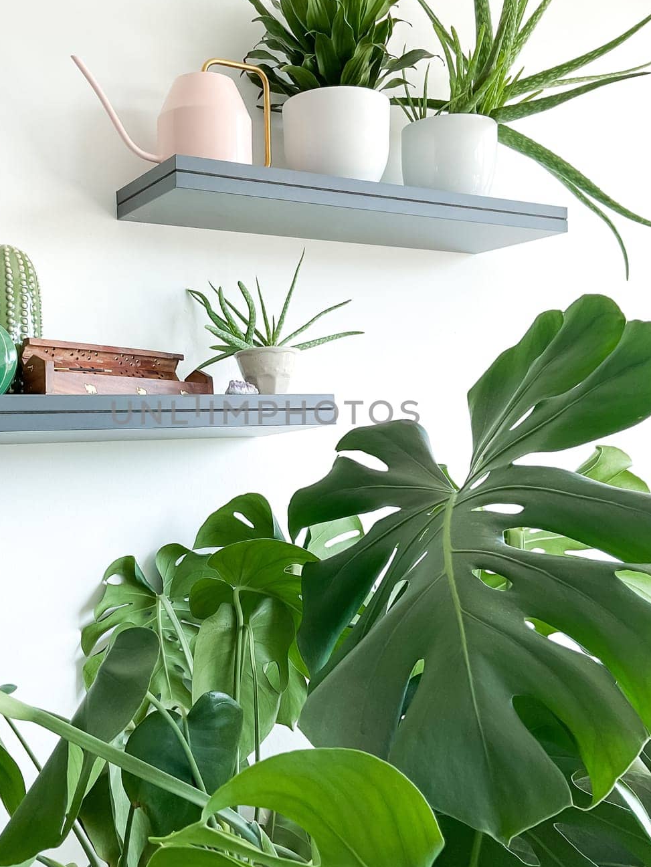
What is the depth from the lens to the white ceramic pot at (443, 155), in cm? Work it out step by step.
Edge pixels: (400, 154), (496, 154)
Actual size across the view ≈ 13.9 cm
Size in the image = 496 − 400 = 96 px
Focal length ≈ 870 px
Depth = focal length × actual size / size in the image = 870 × 13.9 / 96 = 126.0 cm
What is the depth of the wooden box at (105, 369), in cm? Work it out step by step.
Edge pixels: (20, 373), (212, 378)
Actual size across the view ≈ 23.1 cm
Size in the image = √((212 − 20)² + (378 − 373)²) = 192 px
Depth = focal length × actual size / size in the image = 870 × 23.1 / 192 = 104.7 cm
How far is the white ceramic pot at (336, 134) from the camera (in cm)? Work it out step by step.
Edge pixels: (282, 134), (389, 134)
Actual size across the view ≈ 14.4 cm
Size in the image = 389 − 282 = 107 px
Depth = focal length × actual size / size in the image = 870 × 14.4 / 107 = 117.1 cm
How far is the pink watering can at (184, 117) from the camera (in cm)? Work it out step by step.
Edge pixels: (82, 76), (268, 81)
Actual size across the view ≈ 23.3 cm
Size in the image = √((268 − 82)² + (81 − 76)²) = 186 px
Depth = focal length × actual size / size in the image = 870 × 23.3 / 186 = 109.0 cm
